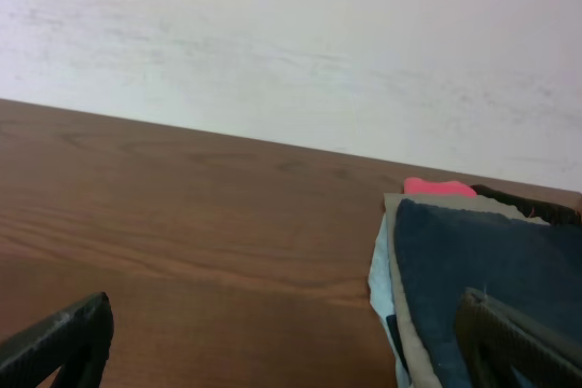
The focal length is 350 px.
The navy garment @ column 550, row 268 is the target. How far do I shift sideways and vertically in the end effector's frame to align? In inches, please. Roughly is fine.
Go 11 inches to the right and 6 inches down.

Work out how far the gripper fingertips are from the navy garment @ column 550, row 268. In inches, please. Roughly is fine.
Something like 15 inches.

